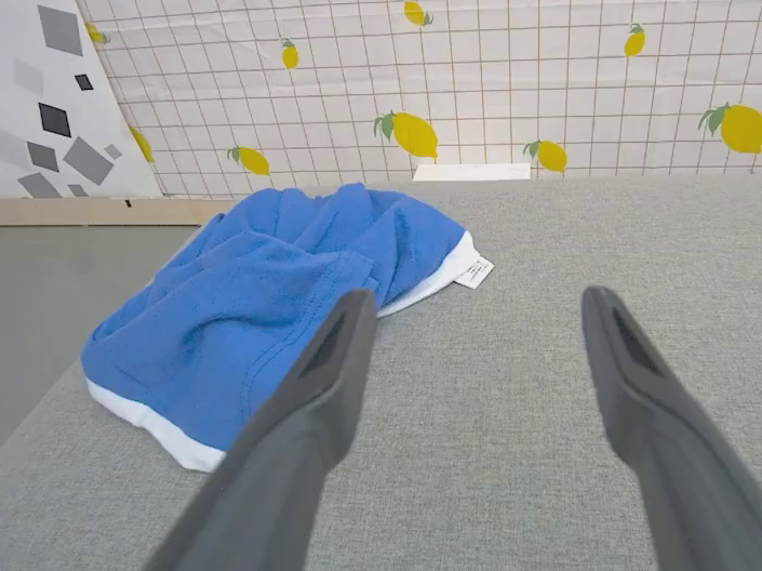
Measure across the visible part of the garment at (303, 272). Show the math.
Physical span ~ 21.1 cm
Edges: (120, 416), (402, 195)
Apparent span = sqrt((402 - 120)**2 + (416 - 195)**2) = 358 px
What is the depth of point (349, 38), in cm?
88.0
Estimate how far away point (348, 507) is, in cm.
23.5
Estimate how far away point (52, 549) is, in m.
0.237
